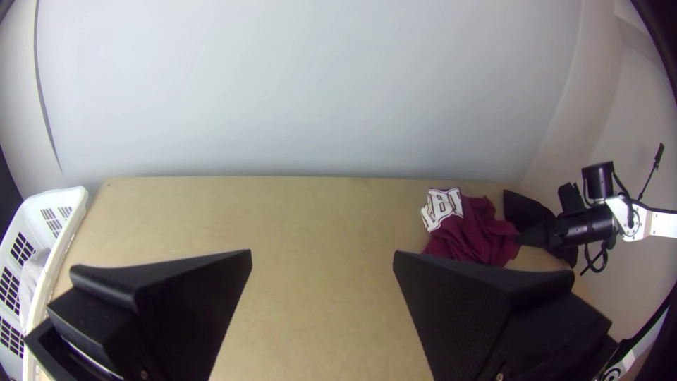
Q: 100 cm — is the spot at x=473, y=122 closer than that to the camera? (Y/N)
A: Y
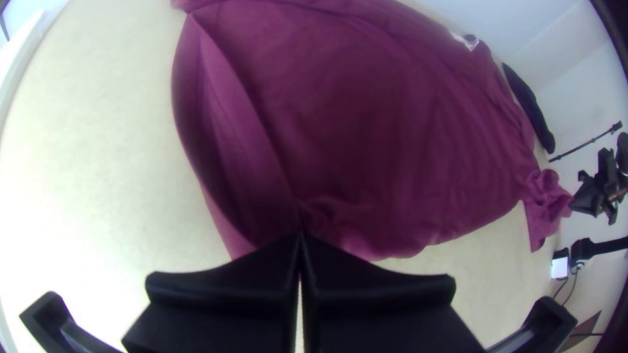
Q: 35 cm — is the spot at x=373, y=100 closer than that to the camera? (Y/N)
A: Y
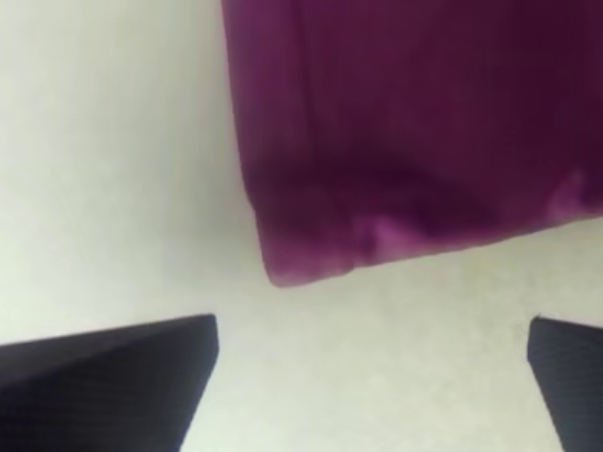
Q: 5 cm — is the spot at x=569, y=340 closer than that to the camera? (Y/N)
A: N
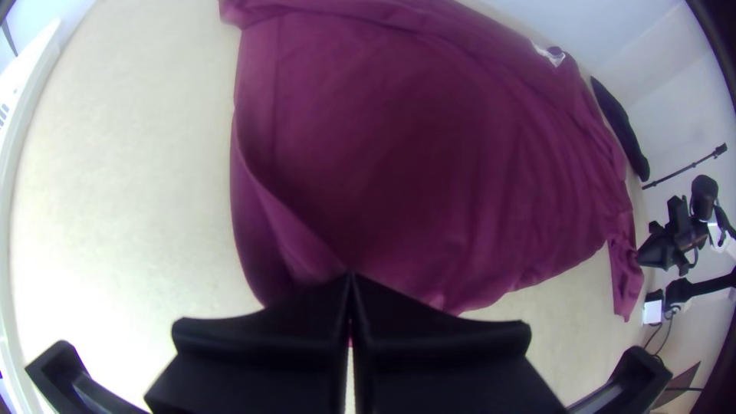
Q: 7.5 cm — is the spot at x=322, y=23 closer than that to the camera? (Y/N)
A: N
